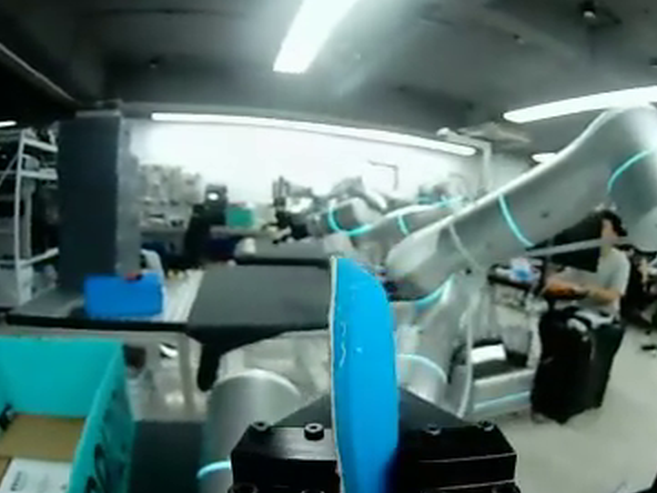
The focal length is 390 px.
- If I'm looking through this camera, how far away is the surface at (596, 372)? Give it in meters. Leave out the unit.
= 1.74
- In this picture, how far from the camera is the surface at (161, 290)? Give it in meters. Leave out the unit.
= 1.32
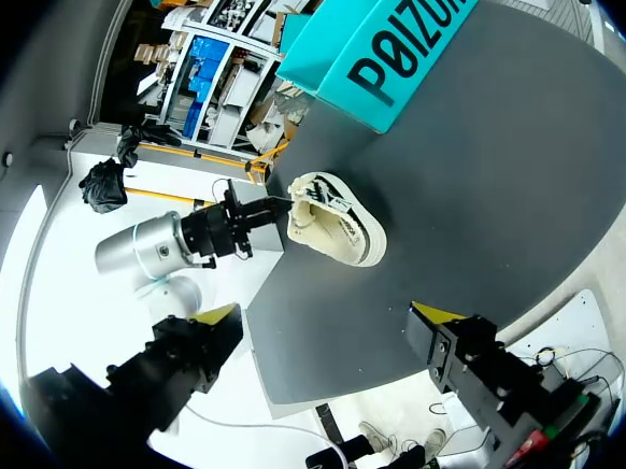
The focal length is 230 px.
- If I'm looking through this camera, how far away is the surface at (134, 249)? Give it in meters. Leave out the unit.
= 0.27
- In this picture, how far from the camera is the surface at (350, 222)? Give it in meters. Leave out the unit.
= 0.36
